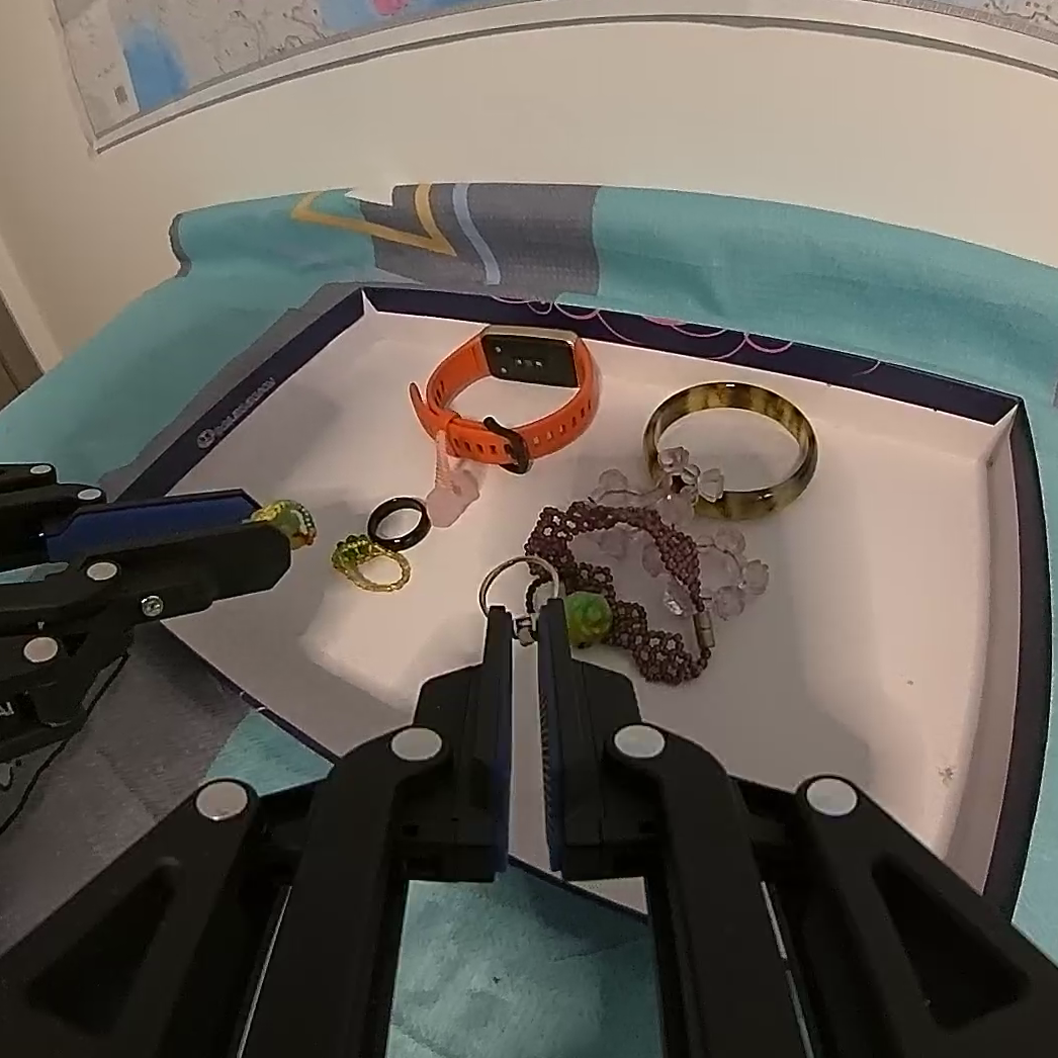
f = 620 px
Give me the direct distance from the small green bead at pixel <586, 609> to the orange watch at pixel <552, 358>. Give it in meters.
It's about 0.112 m.

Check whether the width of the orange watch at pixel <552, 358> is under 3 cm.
nope

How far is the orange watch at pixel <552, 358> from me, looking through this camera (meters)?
The camera is 0.241 m from the orange watch at pixel <552, 358>.

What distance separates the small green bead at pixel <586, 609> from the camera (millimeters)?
It's about 164 mm away.

